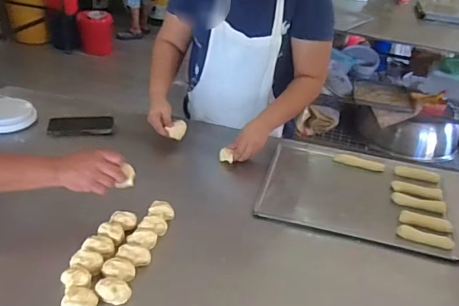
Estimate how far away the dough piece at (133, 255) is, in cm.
82.3
